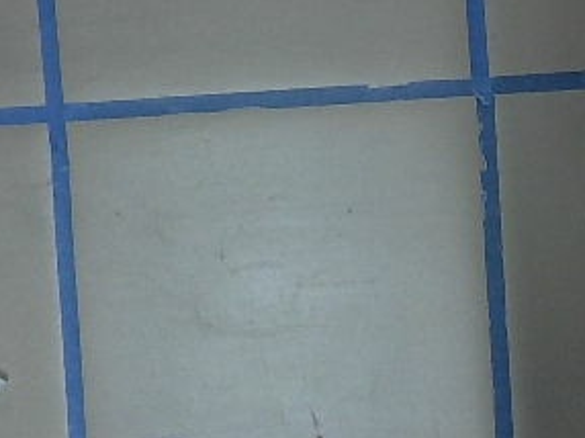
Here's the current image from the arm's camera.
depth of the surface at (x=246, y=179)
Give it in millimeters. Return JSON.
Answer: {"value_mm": 539}
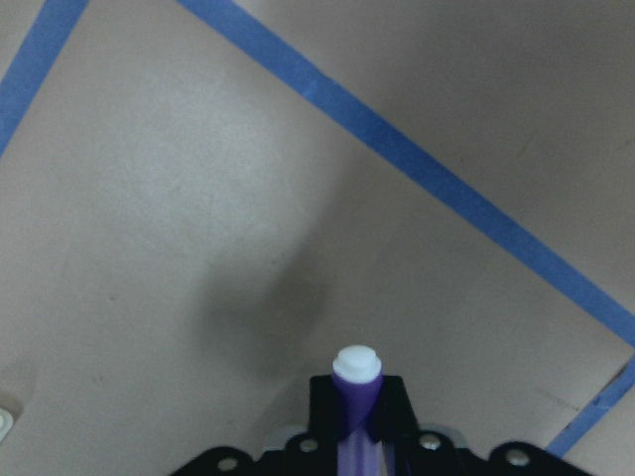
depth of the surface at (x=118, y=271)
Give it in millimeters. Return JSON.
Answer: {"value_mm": 158}
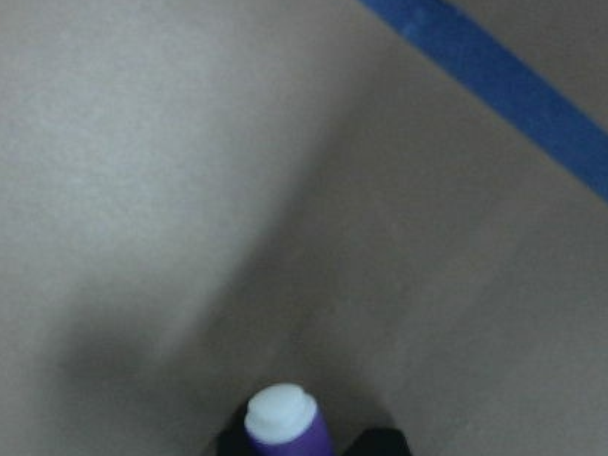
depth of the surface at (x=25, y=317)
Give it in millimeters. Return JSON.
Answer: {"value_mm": 139}
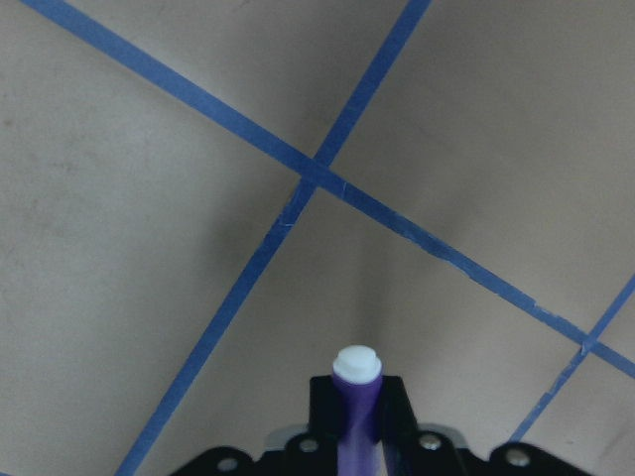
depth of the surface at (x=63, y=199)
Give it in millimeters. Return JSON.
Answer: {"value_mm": 219}
